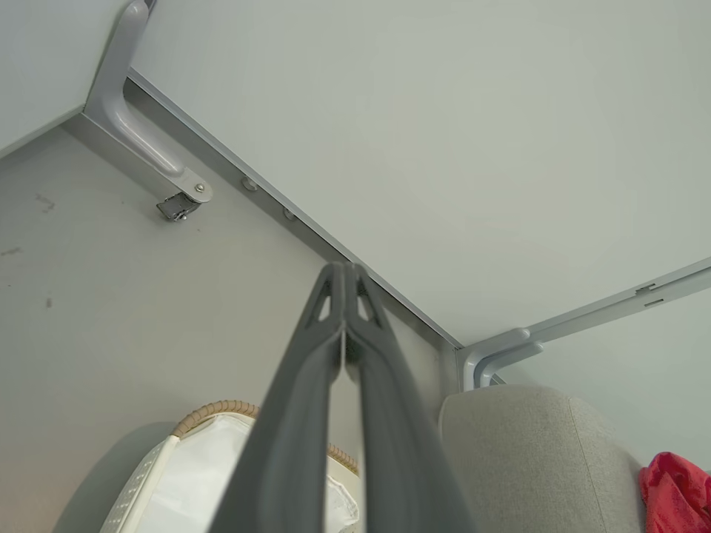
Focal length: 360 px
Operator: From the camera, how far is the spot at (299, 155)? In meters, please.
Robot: It's roughly 0.617 meters from the lens.
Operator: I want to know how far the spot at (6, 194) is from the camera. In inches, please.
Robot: Roughly 16.2 inches.
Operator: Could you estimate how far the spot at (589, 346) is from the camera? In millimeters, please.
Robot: Somewhere near 878 millimeters.
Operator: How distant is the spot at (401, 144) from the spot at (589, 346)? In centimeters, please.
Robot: roughly 68.1 centimeters
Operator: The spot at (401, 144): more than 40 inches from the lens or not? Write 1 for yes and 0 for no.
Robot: 0
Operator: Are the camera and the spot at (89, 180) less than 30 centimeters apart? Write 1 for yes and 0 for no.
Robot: 0
